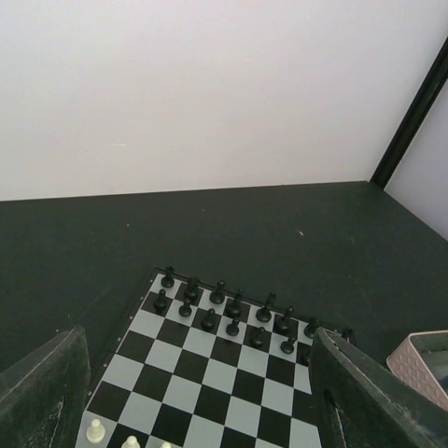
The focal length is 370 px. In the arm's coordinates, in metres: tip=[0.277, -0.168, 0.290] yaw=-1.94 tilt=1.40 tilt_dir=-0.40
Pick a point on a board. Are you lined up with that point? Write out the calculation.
Board: pixel (206, 373)
Spot straight below the gripper: below the picture
Error right in the picture ~ 0.058 m
Error up in the picture ~ 0.162 m
Picture right, in the arm's axes = (cos(yaw), sin(yaw)) = (cos(-1.94), sin(-1.94)) = (-0.361, -0.933)
Picture up, in the arm's axes = (-sin(yaw), cos(yaw)) = (0.933, -0.361)
Move = error right * picture right + error up * picture up = 0.058 * (-0.361, -0.933) + 0.162 * (0.933, -0.361) = (0.130, -0.113) m
New position = tip + move = (0.277, -0.168) + (0.130, -0.113) = (0.407, -0.281) m
Distance to move = sqrt(0.130**2 + (-0.113)**2) = 0.172 m
Lined up (within 0.02 m)? 0.172 >= 0.02, so no
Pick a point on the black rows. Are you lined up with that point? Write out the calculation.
Black rows: pixel (230, 313)
Spot straight below the gripper: below the picture
Error right in the picture ~ 0.085 m
Error up in the picture ~ 0.243 m
Picture right, in the arm's axes = (cos(yaw), sin(yaw)) = (cos(-1.94), sin(-1.94)) = (-0.361, -0.933)
Picture up, in the arm's axes = (-sin(yaw), cos(yaw)) = (0.933, -0.361)
Move = error right * picture right + error up * picture up = 0.085 * (-0.361, -0.933) + 0.243 * (0.933, -0.361) = (0.196, -0.167) m
New position = tip + move = (0.277, -0.168) + (0.196, -0.167) = (0.473, -0.335) m
Distance to move = sqrt(0.196**2 + (-0.167)**2) = 0.257 m
Lined up (within 0.02 m)? 0.257 >= 0.02, so no
